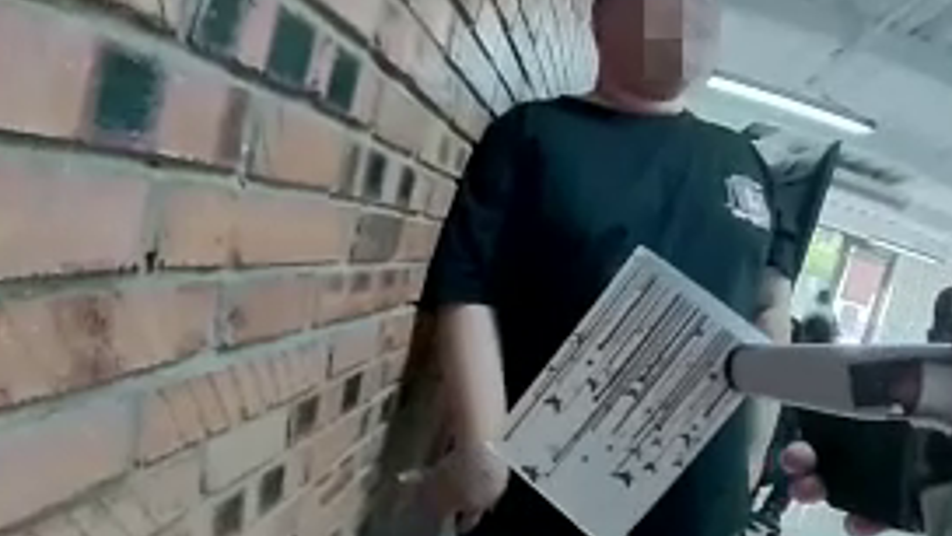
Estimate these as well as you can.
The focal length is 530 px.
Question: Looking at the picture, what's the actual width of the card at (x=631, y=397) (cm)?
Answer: ~8.9 cm

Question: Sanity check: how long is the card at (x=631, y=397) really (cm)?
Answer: ~13.4 cm

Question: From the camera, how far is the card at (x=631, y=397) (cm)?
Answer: ~26.7 cm

